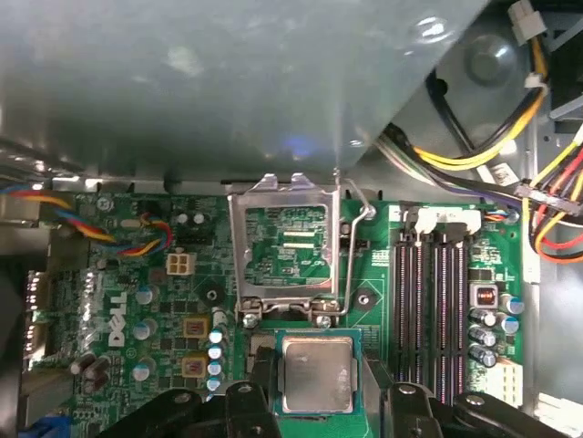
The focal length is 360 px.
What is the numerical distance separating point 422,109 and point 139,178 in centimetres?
15.5

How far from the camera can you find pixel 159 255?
0.585ft

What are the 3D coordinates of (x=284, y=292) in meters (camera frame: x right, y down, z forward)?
(-0.003, 0.032, 0.171)

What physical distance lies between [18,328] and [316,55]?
13.5cm

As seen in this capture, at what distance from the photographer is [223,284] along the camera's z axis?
0.585ft

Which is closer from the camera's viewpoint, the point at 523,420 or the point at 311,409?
the point at 523,420

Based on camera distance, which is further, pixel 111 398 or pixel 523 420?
pixel 111 398

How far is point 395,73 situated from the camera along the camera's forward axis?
2.69 inches

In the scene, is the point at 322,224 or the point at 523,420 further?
the point at 322,224

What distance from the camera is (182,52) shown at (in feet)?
0.208

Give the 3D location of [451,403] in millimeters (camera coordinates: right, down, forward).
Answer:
(76, 85, 170)

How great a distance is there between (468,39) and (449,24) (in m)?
0.179

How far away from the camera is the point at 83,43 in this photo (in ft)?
0.200

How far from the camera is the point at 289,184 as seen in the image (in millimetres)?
154

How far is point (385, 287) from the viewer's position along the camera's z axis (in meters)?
0.179

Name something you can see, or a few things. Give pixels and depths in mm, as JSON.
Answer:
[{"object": "cpu", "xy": [316, 372], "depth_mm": 154}, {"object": "grey metal housing", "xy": [229, 81], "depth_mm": 74}]

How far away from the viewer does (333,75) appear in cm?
7.0

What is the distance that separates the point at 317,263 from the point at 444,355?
0.075 metres
